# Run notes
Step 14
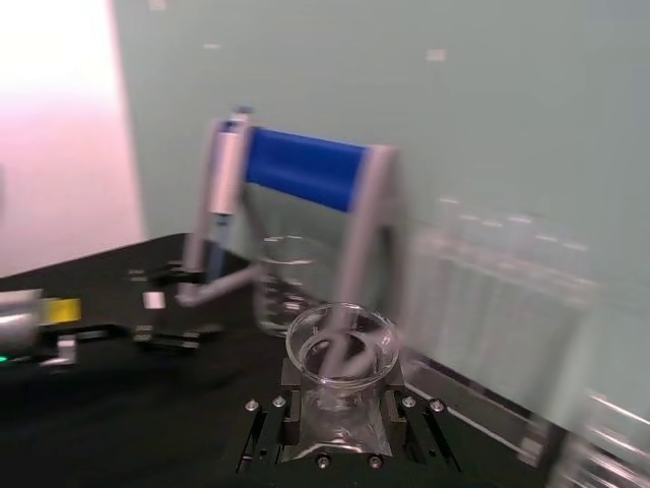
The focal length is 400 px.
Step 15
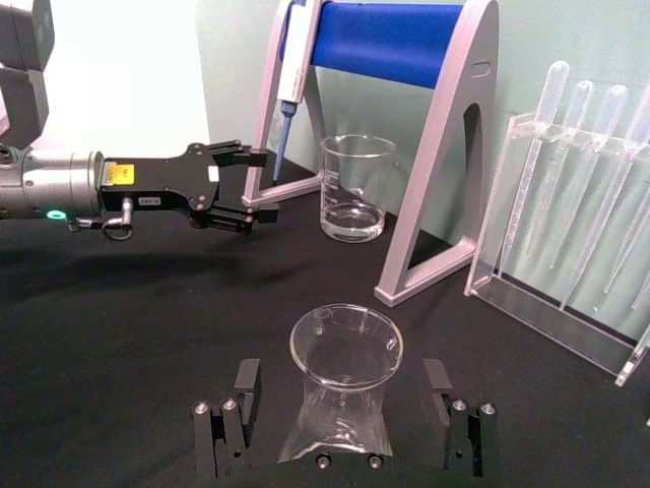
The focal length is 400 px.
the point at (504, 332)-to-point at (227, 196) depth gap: 0.25 meters
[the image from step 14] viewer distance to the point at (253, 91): 0.62 meters
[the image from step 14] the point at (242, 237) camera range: 0.76 meters
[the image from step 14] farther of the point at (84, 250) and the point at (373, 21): The point at (84, 250)
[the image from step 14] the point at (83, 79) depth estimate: 0.84 meters
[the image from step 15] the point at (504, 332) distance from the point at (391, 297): 0.11 meters
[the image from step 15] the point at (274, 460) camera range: 0.26 meters
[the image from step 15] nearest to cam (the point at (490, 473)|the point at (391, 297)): The point at (490, 473)
